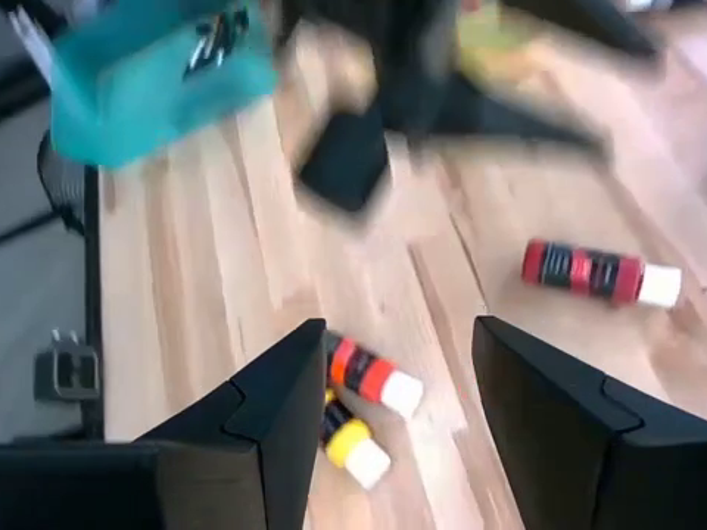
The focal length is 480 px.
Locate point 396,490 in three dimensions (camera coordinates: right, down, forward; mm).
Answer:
(32, 164, 347)

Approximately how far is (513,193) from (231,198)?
277mm

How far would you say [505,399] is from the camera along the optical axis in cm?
9.3

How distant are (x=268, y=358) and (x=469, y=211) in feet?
1.133

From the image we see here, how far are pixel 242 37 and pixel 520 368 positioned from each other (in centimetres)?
58.6

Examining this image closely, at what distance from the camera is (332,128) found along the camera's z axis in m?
0.173

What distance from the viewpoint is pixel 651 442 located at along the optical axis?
0.057 metres

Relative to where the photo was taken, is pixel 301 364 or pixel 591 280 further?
pixel 591 280

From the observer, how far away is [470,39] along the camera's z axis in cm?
43.5

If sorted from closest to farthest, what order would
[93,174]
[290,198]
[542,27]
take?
1. [542,27]
2. [290,198]
3. [93,174]

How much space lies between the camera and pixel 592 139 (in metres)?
0.186

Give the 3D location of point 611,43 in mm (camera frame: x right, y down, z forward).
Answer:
(105, -90, 190)

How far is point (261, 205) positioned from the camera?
1.575ft

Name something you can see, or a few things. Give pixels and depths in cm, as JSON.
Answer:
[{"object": "red white-capped bottle", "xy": [588, 273], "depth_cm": 32.6}]

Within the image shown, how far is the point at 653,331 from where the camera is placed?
327 mm

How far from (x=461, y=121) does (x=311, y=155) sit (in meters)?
0.064

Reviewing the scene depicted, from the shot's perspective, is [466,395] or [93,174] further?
[93,174]

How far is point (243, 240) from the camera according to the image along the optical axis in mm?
472
